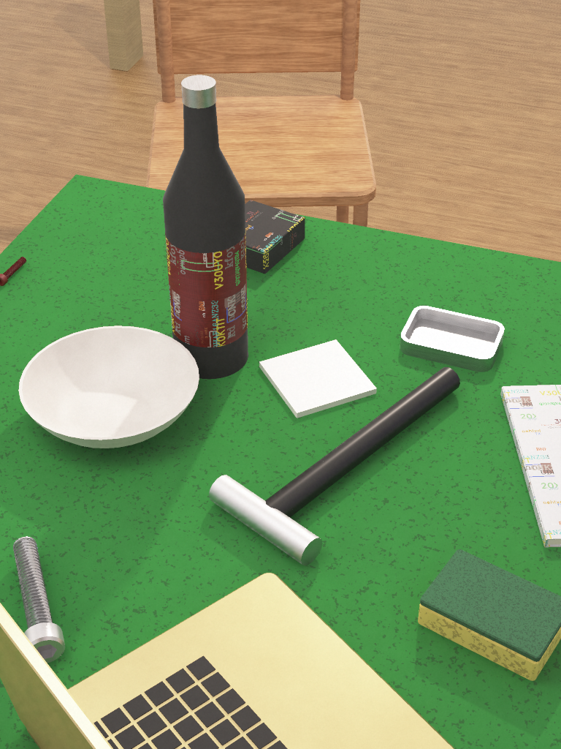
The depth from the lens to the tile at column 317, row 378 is 119.4 centimetres.
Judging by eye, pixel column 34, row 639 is 91.4 centimetres from the camera.
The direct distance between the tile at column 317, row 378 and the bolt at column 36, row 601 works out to 37.7 centimetres.
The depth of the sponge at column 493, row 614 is 93.3 centimetres.
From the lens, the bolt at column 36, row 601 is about 95.1 centimetres away.
